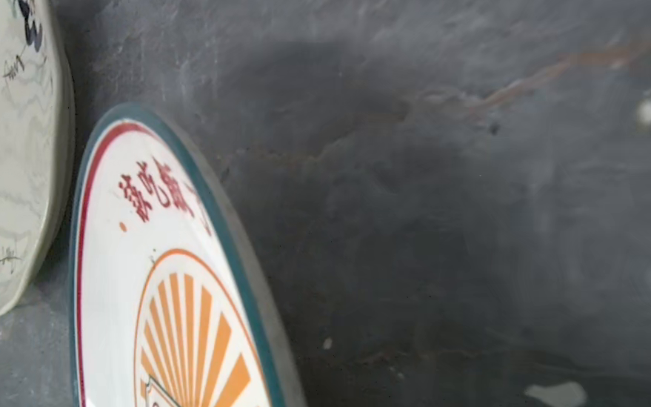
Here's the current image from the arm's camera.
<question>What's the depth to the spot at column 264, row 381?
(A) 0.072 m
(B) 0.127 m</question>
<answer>A</answer>
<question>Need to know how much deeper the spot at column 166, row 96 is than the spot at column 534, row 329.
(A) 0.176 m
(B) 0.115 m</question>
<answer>B</answer>
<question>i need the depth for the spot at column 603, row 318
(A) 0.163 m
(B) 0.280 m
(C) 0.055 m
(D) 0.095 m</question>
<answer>D</answer>
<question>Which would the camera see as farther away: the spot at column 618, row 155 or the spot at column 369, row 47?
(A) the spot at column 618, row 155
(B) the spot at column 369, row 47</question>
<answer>B</answer>
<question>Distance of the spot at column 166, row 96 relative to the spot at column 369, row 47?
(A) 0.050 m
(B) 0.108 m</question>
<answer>B</answer>
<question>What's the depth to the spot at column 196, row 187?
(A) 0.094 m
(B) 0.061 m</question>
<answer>A</answer>
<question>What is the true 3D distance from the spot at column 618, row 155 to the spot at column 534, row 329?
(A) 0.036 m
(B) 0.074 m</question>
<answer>A</answer>
